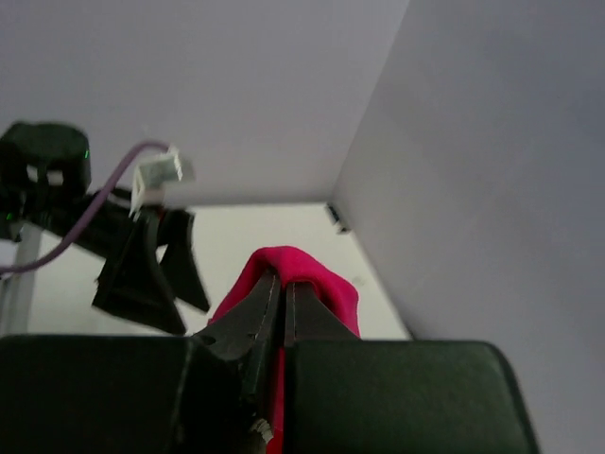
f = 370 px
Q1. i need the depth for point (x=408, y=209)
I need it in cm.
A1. 81 cm from the camera.

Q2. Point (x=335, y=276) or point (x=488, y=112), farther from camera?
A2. Point (x=488, y=112) is more distant.

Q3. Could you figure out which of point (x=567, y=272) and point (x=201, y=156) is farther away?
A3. The more distant is point (x=201, y=156).

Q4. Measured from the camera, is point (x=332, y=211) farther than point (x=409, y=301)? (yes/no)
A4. Yes

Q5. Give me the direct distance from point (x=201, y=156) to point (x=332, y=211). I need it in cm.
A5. About 38 cm.

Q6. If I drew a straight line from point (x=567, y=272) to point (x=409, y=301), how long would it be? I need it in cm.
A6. Just about 35 cm.

